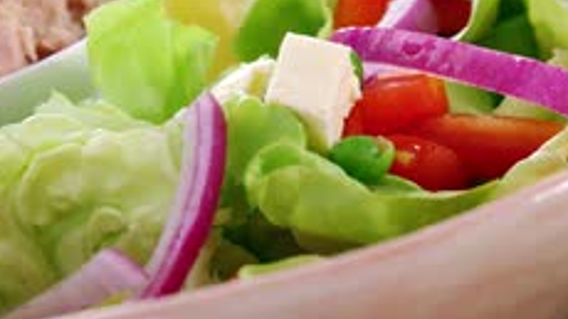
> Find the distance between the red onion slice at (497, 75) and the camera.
approx. 45.7cm
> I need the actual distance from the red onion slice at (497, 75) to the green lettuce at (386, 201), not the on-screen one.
approx. 5.0cm
